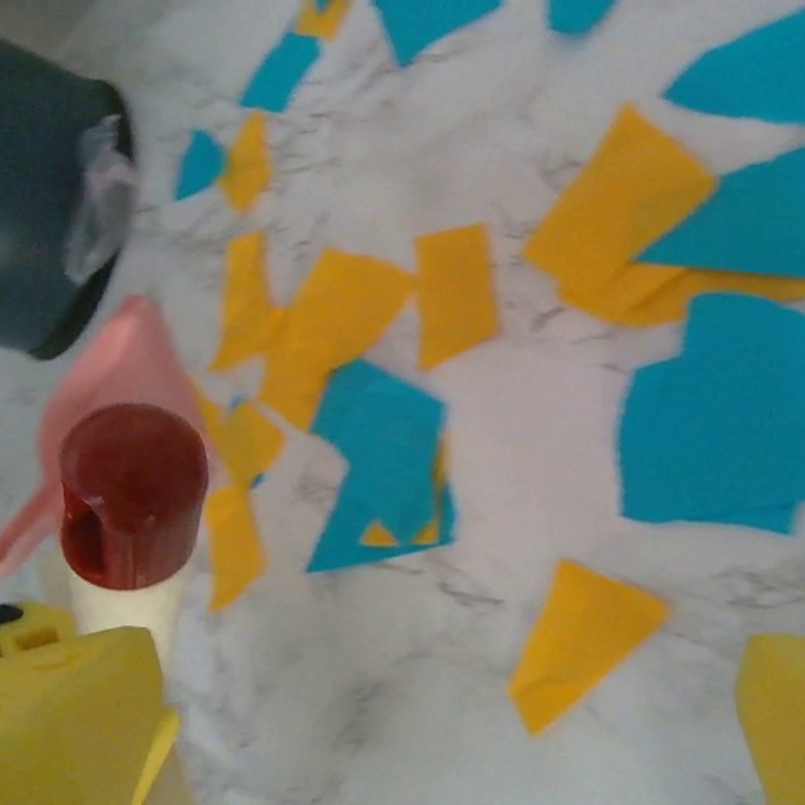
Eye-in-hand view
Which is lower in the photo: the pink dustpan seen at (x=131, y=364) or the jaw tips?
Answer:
the jaw tips
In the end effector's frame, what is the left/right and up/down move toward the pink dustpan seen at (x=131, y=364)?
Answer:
left 0.216 m / down 0.087 m
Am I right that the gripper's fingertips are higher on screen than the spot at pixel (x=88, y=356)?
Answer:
no
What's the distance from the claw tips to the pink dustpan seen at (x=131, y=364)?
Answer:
approx. 0.415 m
